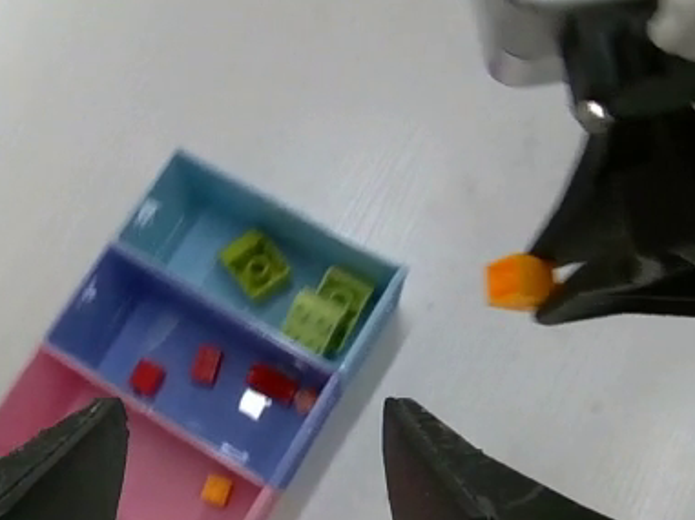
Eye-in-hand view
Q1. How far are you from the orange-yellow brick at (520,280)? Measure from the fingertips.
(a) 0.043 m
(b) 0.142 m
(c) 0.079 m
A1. b

